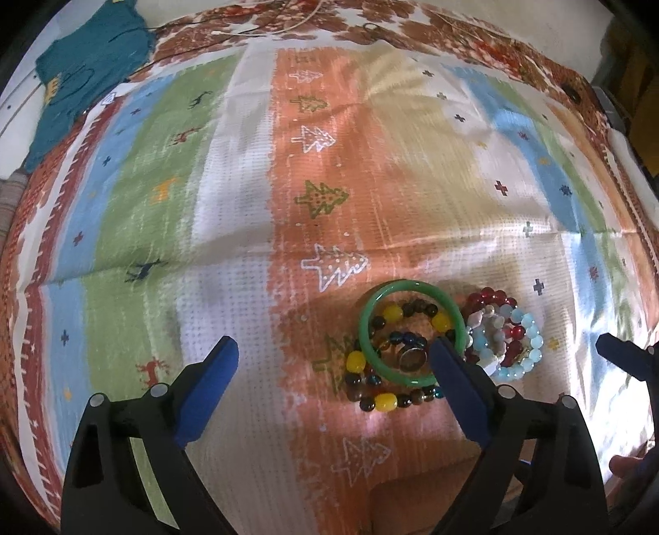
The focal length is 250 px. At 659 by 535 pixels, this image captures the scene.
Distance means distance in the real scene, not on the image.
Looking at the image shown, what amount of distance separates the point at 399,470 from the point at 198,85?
1.587 ft

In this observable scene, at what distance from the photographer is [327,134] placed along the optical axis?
0.718ft

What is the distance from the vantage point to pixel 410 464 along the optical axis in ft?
0.432

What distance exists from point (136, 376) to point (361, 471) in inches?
6.69

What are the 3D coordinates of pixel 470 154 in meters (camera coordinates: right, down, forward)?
(0.148, -0.127, 0.225)

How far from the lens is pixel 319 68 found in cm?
26.8

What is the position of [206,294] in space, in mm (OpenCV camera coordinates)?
(-82, 15, 148)

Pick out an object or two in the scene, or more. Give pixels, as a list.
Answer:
- green bangle (372, 305)
- dark-and-yellow bead bracelet (384, 401)
- pale blue bead bracelet (531, 349)
- red bead bracelet (491, 296)
- ring (412, 358)
- teal garment (78, 82)

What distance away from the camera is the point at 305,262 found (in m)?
0.160

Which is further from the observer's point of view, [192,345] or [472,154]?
[472,154]

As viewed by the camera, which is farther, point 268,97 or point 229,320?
point 268,97

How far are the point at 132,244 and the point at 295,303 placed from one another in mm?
154

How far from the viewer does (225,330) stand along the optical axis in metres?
0.147

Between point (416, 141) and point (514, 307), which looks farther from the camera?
point (416, 141)

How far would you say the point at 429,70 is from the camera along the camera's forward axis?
0.293m

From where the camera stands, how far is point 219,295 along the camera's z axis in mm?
149

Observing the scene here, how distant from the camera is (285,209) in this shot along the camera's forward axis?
0.190 meters

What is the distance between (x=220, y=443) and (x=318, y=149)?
0.803 ft
